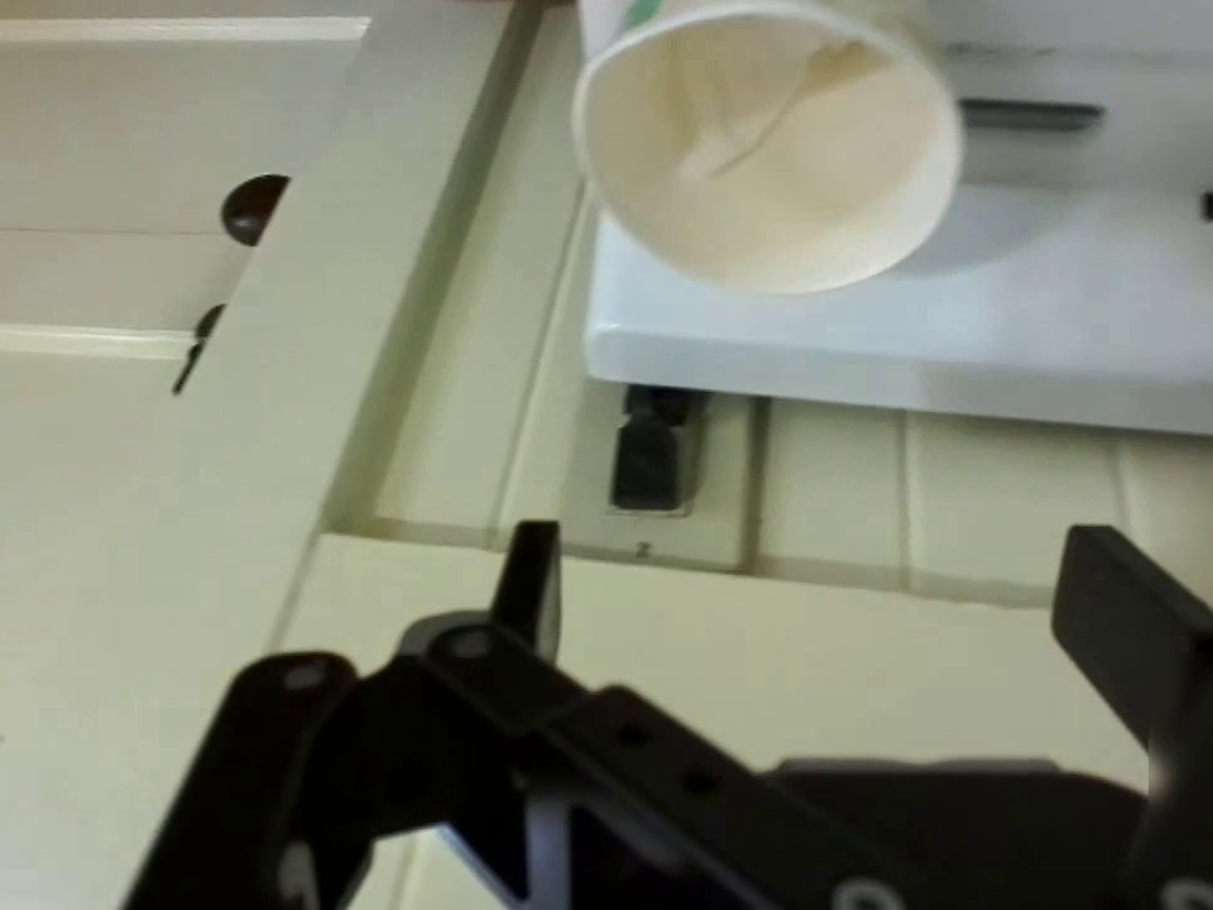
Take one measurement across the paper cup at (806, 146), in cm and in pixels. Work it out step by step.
Real span ≈ 8.8 cm
Opposite edges: (578, 146), (960, 146)
Apparent span = 960 − 578 = 382 px
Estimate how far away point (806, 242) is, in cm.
25.5
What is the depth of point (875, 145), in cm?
24.7
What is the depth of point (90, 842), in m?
0.31
